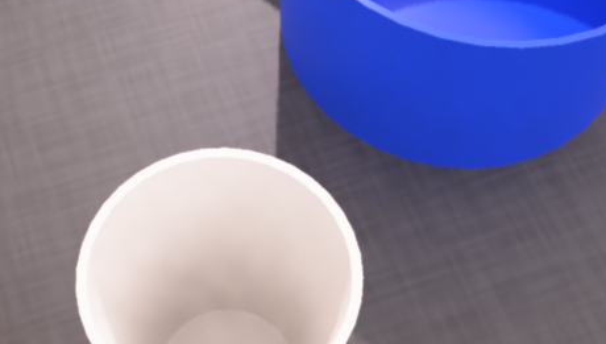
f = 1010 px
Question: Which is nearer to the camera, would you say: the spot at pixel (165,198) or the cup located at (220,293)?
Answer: spot at pixel (165,198)

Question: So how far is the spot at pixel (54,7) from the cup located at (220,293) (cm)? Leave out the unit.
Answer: 17.8

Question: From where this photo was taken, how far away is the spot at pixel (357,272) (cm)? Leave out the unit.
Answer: 31.0

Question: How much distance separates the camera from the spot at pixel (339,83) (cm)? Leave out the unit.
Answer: 43.3

